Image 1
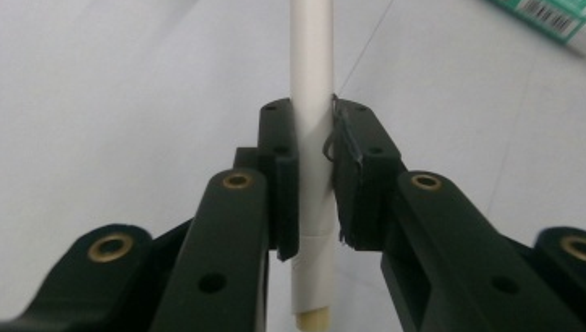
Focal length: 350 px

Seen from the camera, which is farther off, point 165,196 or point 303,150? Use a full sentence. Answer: Given point 165,196 and point 303,150, the farther one from the lens is point 165,196.
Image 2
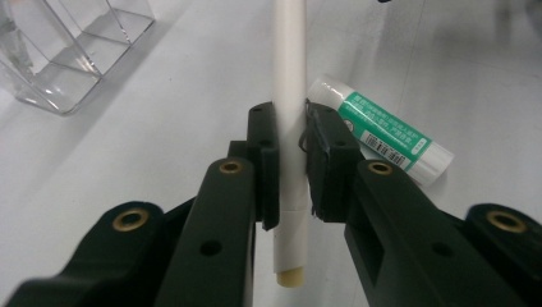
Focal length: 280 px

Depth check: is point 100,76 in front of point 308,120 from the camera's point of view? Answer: no
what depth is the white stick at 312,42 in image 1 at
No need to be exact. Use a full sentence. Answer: The distance from the camera to the white stick at 312,42 in image 1 is 88 mm.
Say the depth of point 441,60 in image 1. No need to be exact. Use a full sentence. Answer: The depth of point 441,60 in image 1 is 208 mm.
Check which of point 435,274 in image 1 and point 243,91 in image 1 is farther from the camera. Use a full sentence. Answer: Ranking point 435,274 in image 1 and point 243,91 in image 1 by depth, the farther comes out as point 243,91 in image 1.
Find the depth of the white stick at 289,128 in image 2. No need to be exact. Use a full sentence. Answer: The range from the camera to the white stick at 289,128 in image 2 is 91 mm.
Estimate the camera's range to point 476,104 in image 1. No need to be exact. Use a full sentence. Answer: The distance from the camera to point 476,104 in image 1 is 195 mm.
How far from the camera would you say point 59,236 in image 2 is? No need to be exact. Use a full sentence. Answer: Relative to the camera, point 59,236 in image 2 sits at a depth of 167 mm.
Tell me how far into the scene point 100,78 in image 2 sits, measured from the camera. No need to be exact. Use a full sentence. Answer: Point 100,78 in image 2 has a depth from the camera of 229 mm.
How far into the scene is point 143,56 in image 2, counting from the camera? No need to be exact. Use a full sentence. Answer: Point 143,56 in image 2 lies at roughly 243 mm from the camera.
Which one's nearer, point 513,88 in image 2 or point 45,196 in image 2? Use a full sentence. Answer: Of point 513,88 in image 2 and point 45,196 in image 2, the lower depth value goes to point 45,196 in image 2.
